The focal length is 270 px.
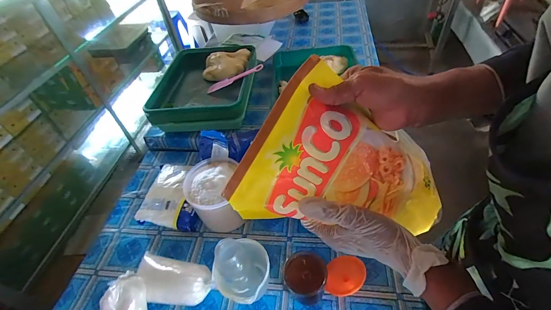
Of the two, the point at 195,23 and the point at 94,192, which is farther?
the point at 195,23

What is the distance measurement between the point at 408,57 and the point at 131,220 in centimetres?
220.9

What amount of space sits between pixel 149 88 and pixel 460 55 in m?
2.09

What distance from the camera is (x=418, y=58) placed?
6.885 feet

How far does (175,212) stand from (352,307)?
395mm

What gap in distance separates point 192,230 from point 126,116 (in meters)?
1.51

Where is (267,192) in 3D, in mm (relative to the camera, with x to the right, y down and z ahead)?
(-9, 44, 317)

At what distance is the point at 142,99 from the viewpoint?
183.3 centimetres

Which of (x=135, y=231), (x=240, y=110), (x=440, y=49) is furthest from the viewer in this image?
(x=440, y=49)

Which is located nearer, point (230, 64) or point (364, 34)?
point (230, 64)

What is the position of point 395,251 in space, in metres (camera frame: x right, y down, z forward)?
(0.133, 0.107, 0.301)

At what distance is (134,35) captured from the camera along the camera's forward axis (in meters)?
1.62

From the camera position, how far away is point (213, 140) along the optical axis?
1.875 feet

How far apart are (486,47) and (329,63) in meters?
1.52

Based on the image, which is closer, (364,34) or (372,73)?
(372,73)

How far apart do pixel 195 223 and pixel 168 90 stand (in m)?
0.47

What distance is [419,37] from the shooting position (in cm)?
212.8

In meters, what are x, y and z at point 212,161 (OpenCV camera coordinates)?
(-0.136, 0.014, 0.589)

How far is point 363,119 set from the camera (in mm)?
313

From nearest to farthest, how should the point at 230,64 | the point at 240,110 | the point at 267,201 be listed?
1. the point at 267,201
2. the point at 240,110
3. the point at 230,64

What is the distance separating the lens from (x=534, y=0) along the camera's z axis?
4.764 ft

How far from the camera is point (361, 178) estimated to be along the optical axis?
33.6cm

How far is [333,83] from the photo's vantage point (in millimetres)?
307
